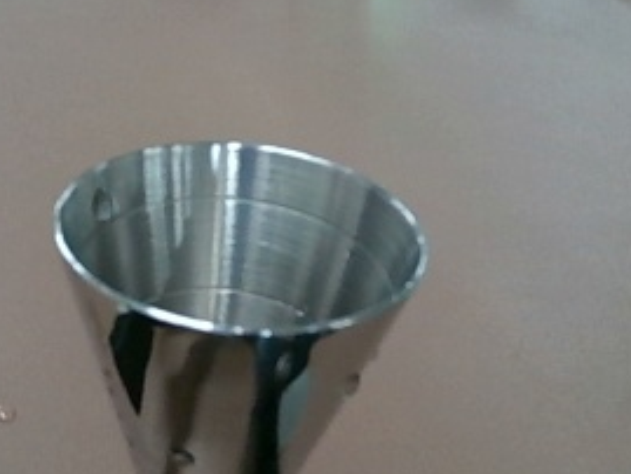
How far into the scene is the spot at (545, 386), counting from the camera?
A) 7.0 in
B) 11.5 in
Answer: B)
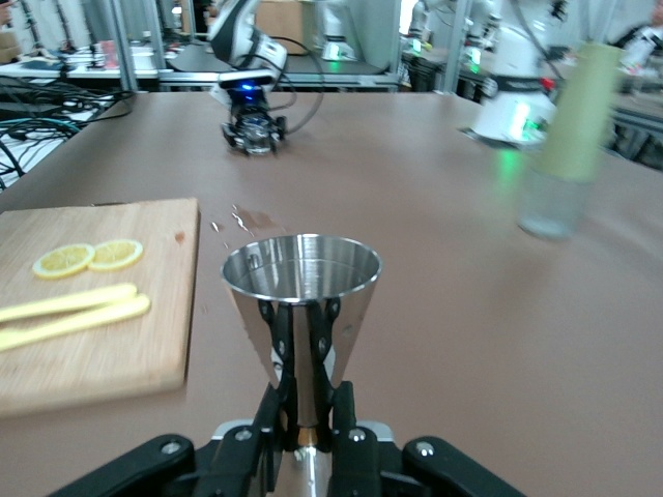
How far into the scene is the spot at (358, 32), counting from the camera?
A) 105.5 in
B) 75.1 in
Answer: A)
